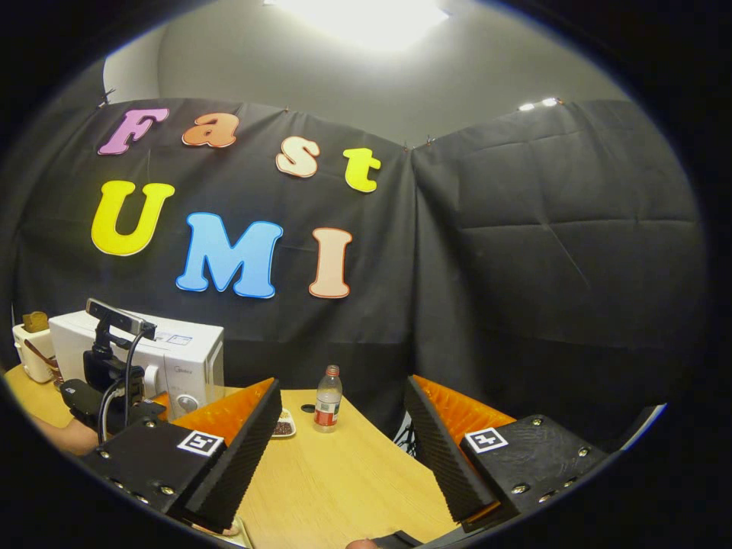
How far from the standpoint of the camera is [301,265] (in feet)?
2.751

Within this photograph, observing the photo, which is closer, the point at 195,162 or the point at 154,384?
the point at 154,384

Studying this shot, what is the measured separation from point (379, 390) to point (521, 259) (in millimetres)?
777

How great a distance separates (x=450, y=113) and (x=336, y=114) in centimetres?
84.9

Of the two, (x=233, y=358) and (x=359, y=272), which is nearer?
(x=233, y=358)

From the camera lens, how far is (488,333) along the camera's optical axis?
2.370 feet

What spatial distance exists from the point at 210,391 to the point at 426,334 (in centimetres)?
72.1

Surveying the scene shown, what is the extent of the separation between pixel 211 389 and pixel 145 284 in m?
0.514

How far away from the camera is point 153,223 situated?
56.8 cm

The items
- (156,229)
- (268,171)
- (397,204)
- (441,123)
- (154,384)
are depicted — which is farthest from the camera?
(441,123)

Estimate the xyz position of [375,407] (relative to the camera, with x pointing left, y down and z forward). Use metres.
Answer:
(-0.055, 0.634, 0.883)

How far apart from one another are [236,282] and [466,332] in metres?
0.806

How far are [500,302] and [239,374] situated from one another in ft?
2.976

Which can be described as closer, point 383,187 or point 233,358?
point 233,358

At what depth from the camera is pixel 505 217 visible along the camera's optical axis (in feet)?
2.313

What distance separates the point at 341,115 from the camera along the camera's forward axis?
1239 millimetres

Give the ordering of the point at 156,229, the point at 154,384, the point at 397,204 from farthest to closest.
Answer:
the point at 397,204, the point at 156,229, the point at 154,384

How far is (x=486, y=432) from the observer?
6.8 cm

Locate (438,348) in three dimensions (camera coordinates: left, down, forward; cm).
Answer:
(-26.2, 29.4, 80.5)

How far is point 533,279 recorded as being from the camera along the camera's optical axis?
2.028 feet

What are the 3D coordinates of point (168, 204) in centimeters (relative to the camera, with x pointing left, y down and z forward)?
(67.3, -28.5, 59.9)

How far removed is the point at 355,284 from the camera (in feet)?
3.072

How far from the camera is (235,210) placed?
73.4cm
